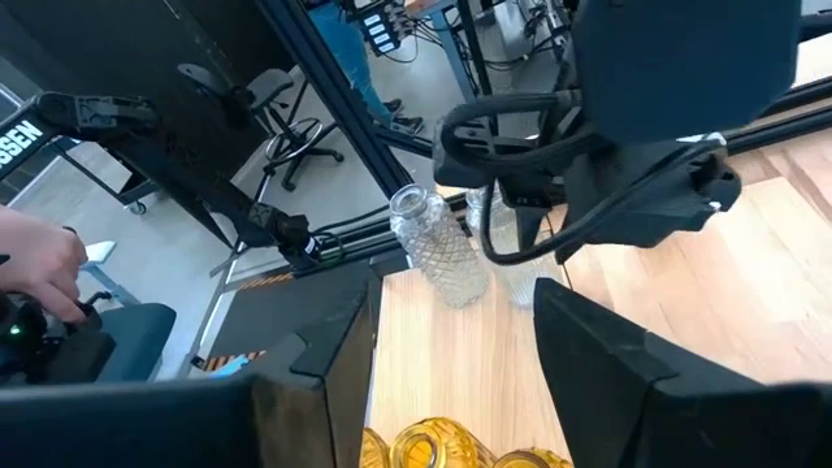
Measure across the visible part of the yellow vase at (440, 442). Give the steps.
True span ≈ 5.7 cm
Endpoints: (394, 442), (480, 442)
Apparent span = 480 - 394 = 86 px
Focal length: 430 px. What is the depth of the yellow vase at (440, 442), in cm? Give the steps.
Distance from the camera = focal length * true span / apparent span = 430 * 5.7 / 86 = 28.5 cm
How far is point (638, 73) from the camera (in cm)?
13.5
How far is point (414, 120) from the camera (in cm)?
257.7
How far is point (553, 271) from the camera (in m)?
0.408
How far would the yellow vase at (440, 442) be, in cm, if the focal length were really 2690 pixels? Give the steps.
Distance from the camera = focal length * true span / apparent span = 2690 * 5.7 / 86 = 178.3 cm
